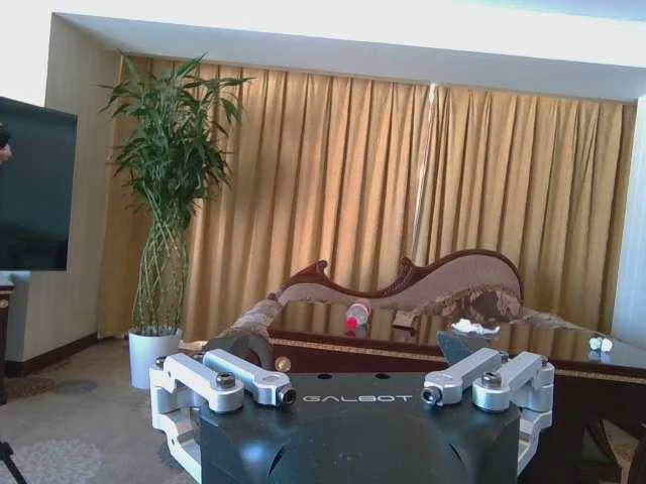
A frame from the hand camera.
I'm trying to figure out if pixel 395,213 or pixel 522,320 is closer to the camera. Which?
pixel 522,320

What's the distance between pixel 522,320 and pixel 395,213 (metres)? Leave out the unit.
1.30

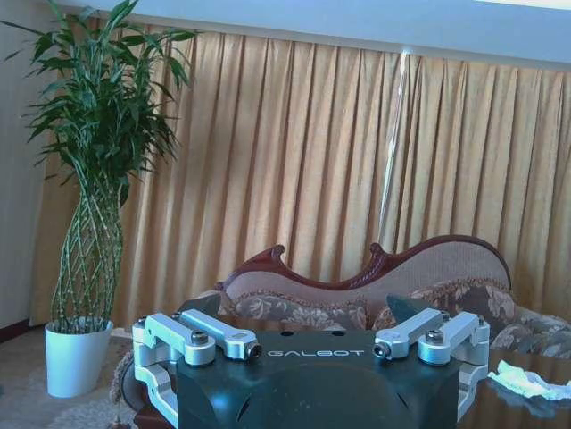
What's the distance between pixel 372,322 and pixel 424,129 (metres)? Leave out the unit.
1.55

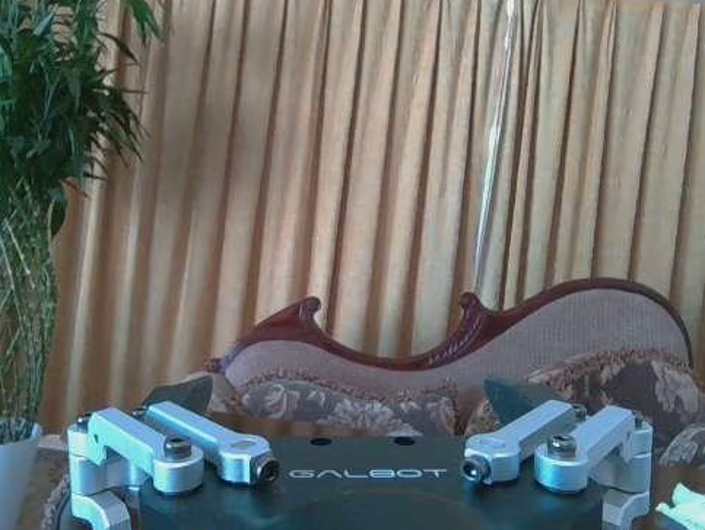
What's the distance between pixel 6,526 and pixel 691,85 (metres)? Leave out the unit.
3.29

